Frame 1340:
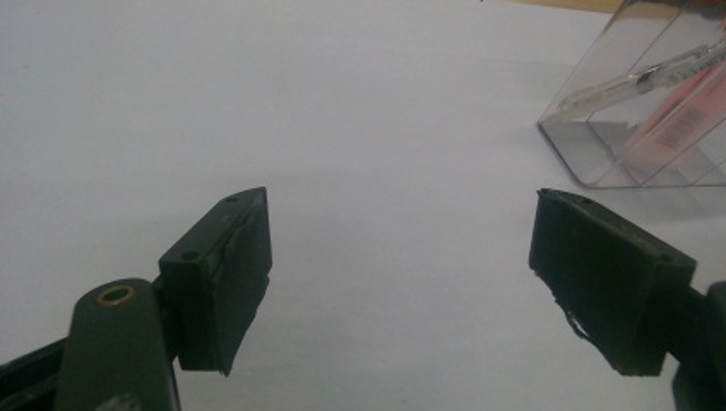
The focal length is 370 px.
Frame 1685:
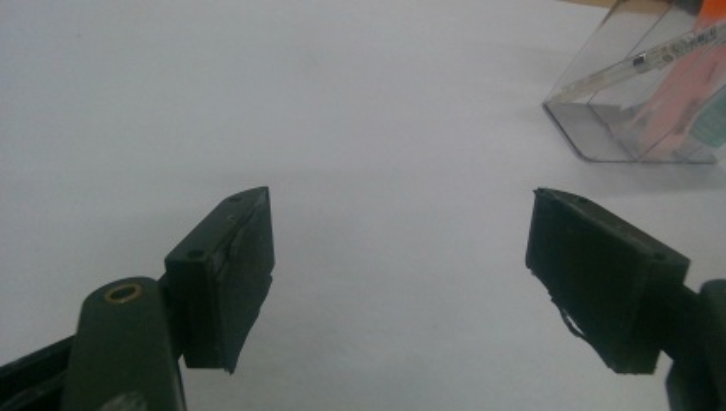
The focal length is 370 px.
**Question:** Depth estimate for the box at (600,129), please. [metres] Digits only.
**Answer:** 0.218

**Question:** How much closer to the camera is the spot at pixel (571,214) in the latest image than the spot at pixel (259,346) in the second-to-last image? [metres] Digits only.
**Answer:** 0.036

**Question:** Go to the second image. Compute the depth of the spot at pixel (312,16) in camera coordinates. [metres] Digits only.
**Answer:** 0.262

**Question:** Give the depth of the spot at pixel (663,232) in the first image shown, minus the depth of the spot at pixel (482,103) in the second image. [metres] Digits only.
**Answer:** -0.044

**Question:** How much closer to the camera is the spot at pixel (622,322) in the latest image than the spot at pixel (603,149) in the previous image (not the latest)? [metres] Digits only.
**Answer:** 0.125

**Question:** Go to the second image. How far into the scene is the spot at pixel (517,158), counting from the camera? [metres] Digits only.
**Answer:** 0.215

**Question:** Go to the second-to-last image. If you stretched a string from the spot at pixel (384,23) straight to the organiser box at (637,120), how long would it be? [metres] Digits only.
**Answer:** 0.186

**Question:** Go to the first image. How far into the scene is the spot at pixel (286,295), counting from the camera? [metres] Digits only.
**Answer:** 0.134

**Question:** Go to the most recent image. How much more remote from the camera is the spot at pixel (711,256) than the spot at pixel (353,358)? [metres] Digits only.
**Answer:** 0.076

